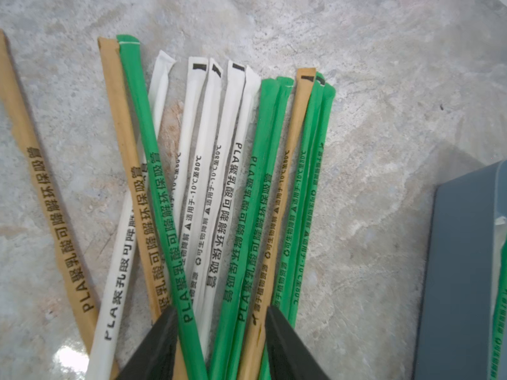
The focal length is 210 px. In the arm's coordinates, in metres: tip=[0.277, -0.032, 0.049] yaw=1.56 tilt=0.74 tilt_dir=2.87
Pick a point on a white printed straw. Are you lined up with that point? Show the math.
White printed straw: pixel (253, 81)
Where the gripper would land if lowered vertically: (211, 297)
Gap right in the picture ≈ 0.030 m
Gap up in the picture ≈ 0.143 m
Picture right, in the arm's axes = (cos(yaw), sin(yaw)) = (cos(1.56), sin(1.56)) = (0.011, 1.000)
Picture up, in the arm's axes = (-sin(yaw), cos(yaw)) = (-1.000, 0.011)
Move = gap right × picture right + gap up × picture up = 0.030 × (0.011, 1.000) + 0.143 × (-1.000, 0.011) = (-0.143, 0.032) m
Goal = tip + move = (0.277, -0.032) + (-0.143, 0.032) = (0.134, 0.000) m
Length of the move = √((-0.143)² + 0.032²) = 0.147 m
Lined up (within 0.02 m)? 0.147 ≥ 0.02, so no
